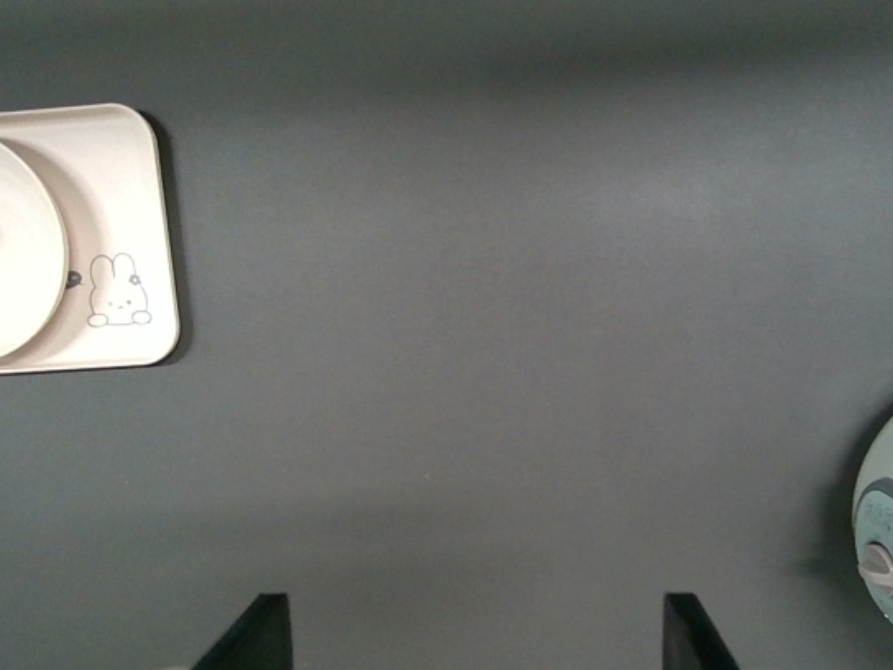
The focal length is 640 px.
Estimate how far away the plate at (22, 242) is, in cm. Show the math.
Physical size ≈ 16.0 cm
Edges: (22, 161), (22, 345)
Apparent size = 345 - 161 = 184 px
Distance = focal length · physical size / apparent size = 640 · 16.0 / 184 = 55.7 cm
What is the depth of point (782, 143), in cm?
51.3
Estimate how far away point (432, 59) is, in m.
0.521
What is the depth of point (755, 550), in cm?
55.8
